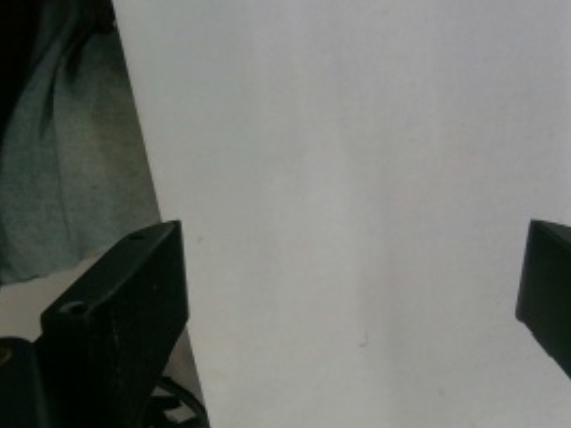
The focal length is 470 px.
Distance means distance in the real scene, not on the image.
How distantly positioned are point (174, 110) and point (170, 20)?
0.148 ft

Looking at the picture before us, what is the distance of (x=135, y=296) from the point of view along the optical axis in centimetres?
7.9

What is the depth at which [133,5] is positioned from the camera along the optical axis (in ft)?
0.800

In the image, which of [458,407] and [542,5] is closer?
[542,5]

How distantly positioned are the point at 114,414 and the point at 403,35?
0.215 metres

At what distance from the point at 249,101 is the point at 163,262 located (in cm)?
16.7

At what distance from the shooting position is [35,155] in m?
0.347

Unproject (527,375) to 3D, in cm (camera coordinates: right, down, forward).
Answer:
(13.4, 8.9, 24.8)

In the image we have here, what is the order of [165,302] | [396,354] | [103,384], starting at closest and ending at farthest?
[103,384] → [165,302] → [396,354]

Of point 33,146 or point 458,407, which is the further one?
point 33,146

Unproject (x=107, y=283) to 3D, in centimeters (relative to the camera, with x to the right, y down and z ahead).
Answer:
(-2.8, 1.1, 7.5)

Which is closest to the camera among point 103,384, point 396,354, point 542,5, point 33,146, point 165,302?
point 103,384

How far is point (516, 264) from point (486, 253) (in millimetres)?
17

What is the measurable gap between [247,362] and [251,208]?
3.52 inches

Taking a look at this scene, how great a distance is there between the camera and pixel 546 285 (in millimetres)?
91

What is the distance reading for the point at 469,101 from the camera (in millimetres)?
230

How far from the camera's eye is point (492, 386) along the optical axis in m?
0.252

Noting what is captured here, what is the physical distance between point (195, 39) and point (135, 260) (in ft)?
0.618

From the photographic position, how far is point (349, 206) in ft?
0.807

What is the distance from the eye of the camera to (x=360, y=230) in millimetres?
247

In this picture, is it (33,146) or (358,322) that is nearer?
(358,322)

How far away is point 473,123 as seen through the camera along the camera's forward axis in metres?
0.231

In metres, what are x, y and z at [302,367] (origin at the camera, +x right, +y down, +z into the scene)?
(0.010, 0.087, 0.264)
